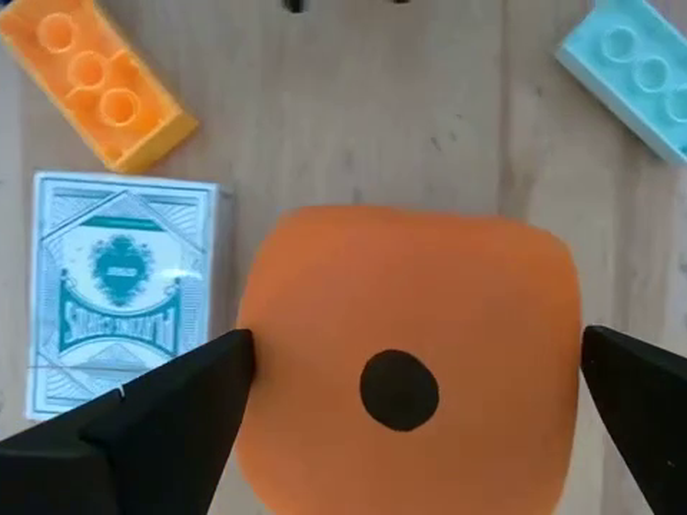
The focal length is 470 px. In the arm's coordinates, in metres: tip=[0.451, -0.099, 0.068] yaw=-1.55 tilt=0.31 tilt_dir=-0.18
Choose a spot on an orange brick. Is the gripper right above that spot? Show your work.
Orange brick: pixel (92, 82)
Spot straight below the gripper: (414, 342)
Gap right in the image ≈ -0.100 m
Gap up in the image ≈ 0.078 m
Image right, in the arm's axes = (cos(yaw), sin(yaw)) = (cos(-1.55), sin(-1.55)) = (0.021, -1.000)
Image up, in the arm's axes = (-sin(yaw), cos(yaw)) = (1.000, 0.021)
Move = gap right × image right + gap up × image up = -0.100 × (0.021, -1.000) + 0.078 × (1.000, 0.021) = (0.076, 0.102) m
Target = tip + move = (0.451, -0.099) + (0.076, 0.102) = (0.527, 0.003) m
Length of the move = √(0.076² + 0.102²) = 0.127 m
Lined up (within 0.02 m)? 0.127 ≥ 0.02, so no
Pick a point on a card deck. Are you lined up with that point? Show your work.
Card deck: pixel (122, 291)
Spot straight below the gripper: (414, 342)
Gap right in the image ≈ -0.094 m
Gap up in the image ≈ 0.007 m
Image right, in the arm's axes = (cos(yaw), sin(yaw)) = (cos(-1.55), sin(-1.55)) = (0.021, -1.000)
Image up, in the arm's axes = (-sin(yaw), cos(yaw)) = (1.000, 0.021)
Move = gap right × image right + gap up × image up = -0.094 × (0.021, -1.000) + 0.007 × (1.000, 0.021) = (0.005, 0.094) m
Target = tip + move = (0.451, -0.099) + (0.005, 0.094) = (0.456, -0.005) m
Length of the move = √(0.005² + 0.094²) = 0.094 m
Lined up (within 0.02 m)? 0.094 ≥ 0.02, so no
